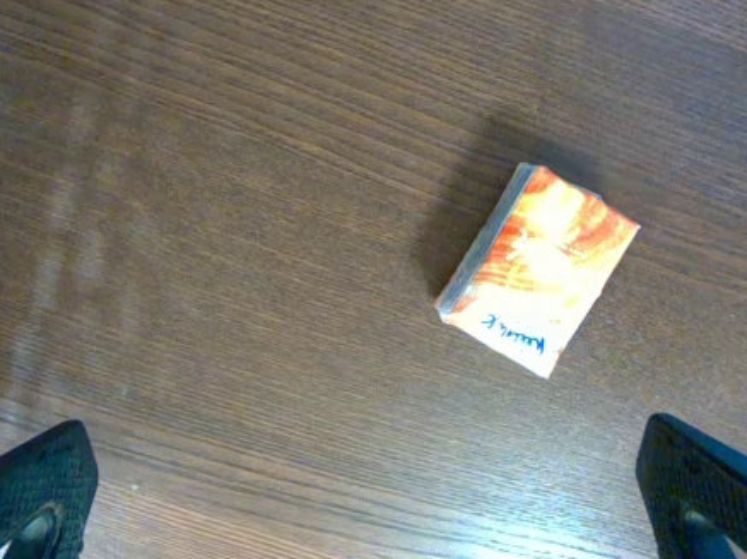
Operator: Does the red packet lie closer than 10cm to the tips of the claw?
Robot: no
